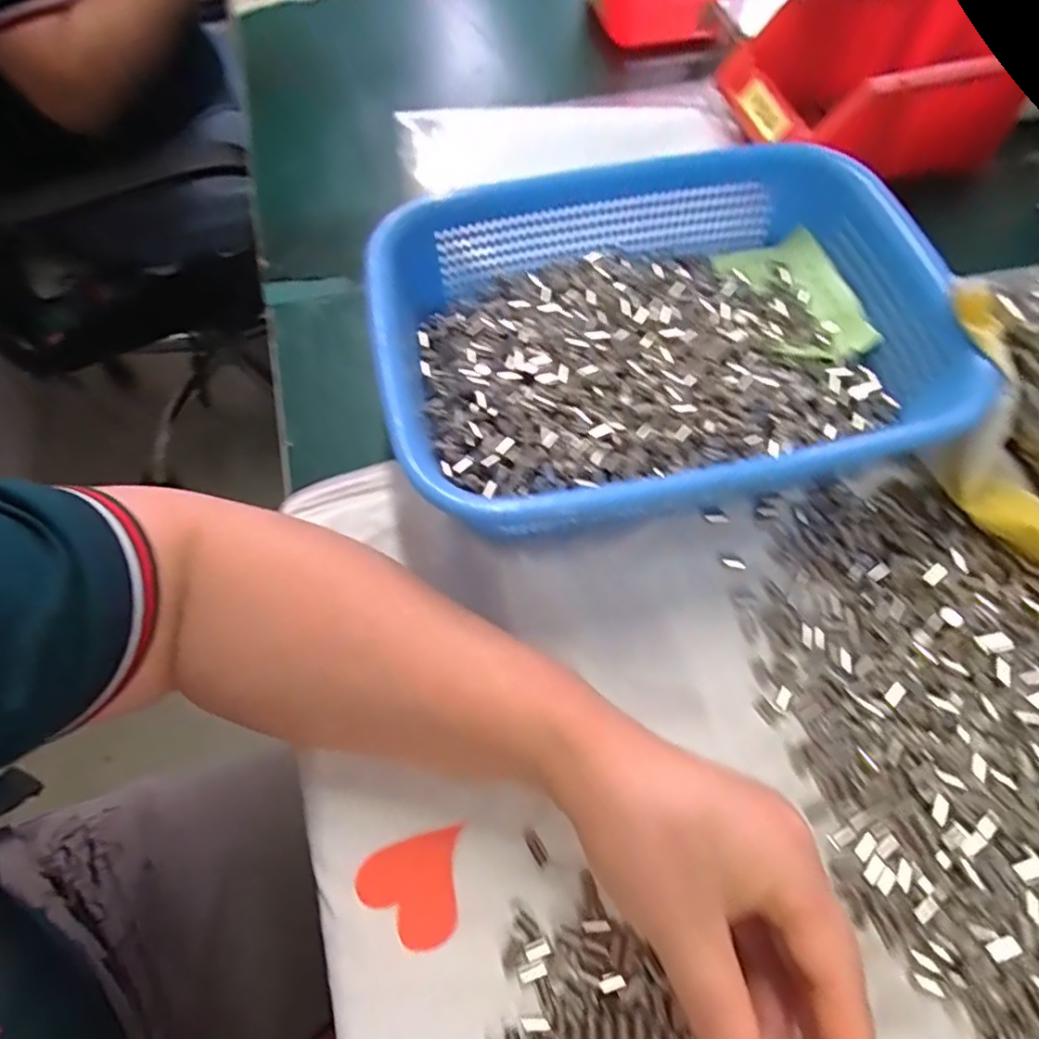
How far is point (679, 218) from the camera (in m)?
0.302
